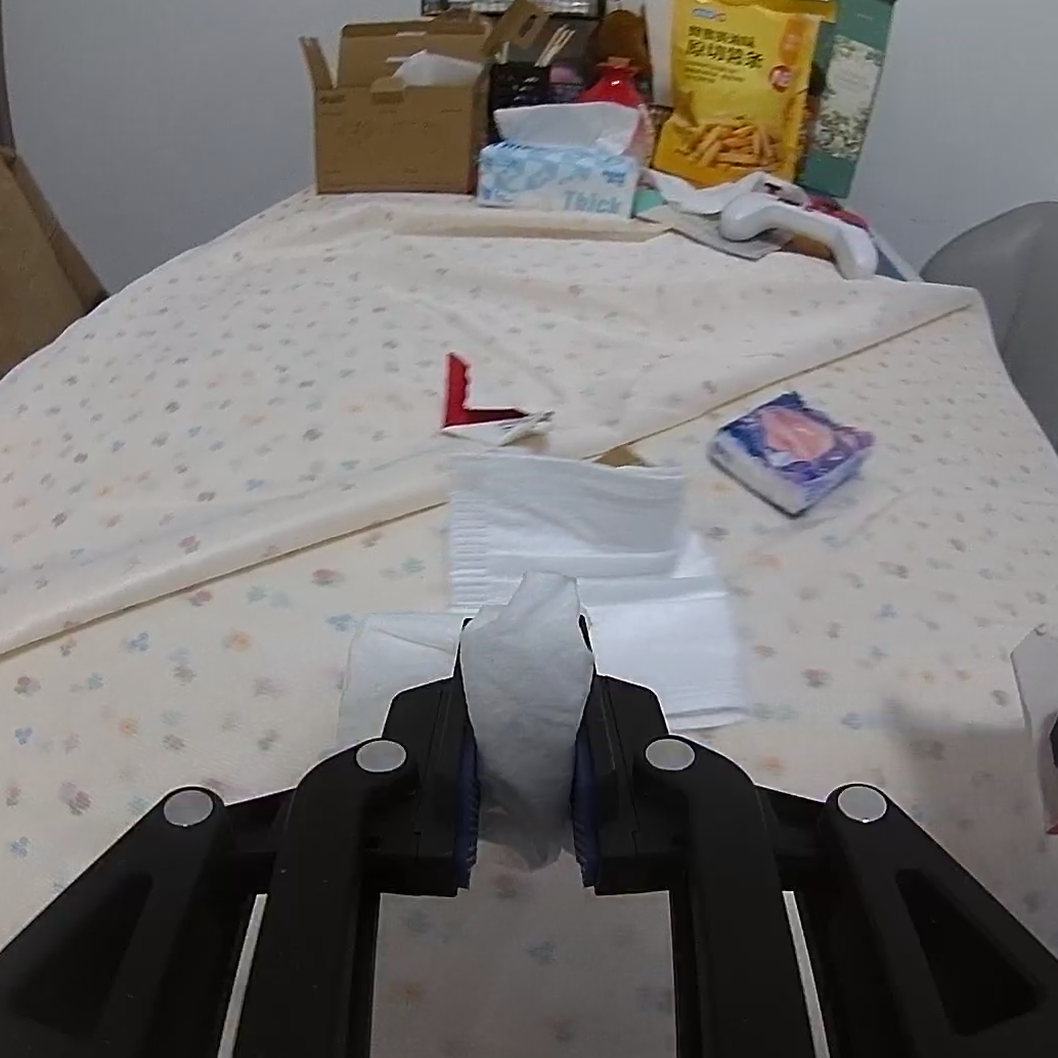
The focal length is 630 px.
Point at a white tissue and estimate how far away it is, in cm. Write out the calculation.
Position in the image: (527, 665)
Endpoints: (473, 728), (581, 715)
Span in pixels = sqrt((581 - 473)^2 + (728 - 715)^2) = 109 px
Actual span ≈ 1.6 cm
Depth = focal length * actual span / span in pixels = 630 * 1.6 / 109 = 9.2 cm
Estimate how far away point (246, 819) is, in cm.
7.0
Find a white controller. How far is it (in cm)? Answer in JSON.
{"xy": [754, 213], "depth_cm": 51.8}
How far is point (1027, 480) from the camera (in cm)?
29.4
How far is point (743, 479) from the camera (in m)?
0.269
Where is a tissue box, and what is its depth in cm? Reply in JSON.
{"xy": [516, 176], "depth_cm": 51.1}
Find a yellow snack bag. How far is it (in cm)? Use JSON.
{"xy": [743, 42], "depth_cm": 60.8}
